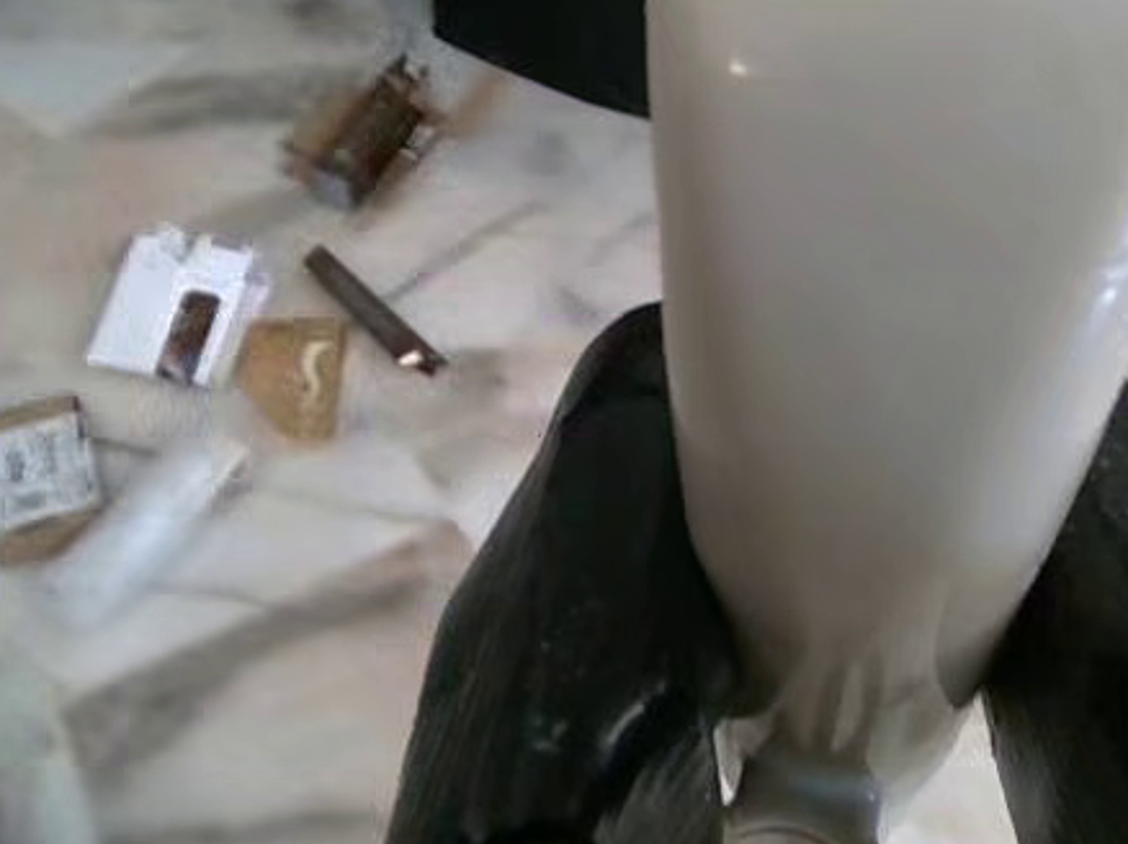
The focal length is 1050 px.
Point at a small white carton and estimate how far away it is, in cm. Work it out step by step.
Position in the image: (173, 299)
Edges: (109, 291), (252, 325)
Span in the image = √((252 − 109)² + (325 − 291)²) = 147 px
Real span ≈ 12.7 cm
Depth = focal length × real span / span in the image = 1050 × 12.7 / 147 = 90.7 cm
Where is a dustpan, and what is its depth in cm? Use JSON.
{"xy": [961, 163], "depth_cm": 6.4}
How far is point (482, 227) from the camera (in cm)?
108.9
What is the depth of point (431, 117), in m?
1.169
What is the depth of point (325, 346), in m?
0.958
